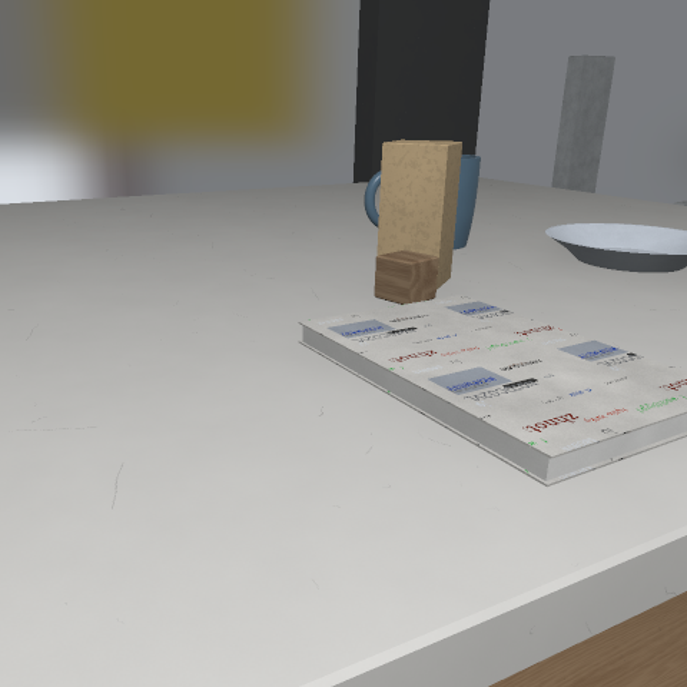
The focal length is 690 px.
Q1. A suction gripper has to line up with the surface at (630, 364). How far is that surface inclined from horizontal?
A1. ~0°

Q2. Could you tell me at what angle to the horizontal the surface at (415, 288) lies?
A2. ~90°

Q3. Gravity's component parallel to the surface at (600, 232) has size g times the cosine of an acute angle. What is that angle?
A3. ~57°

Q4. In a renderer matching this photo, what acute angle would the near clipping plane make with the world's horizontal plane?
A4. ~71°

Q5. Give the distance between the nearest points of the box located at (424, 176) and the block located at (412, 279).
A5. ~10 mm

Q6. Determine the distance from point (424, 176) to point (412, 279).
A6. ~81 mm

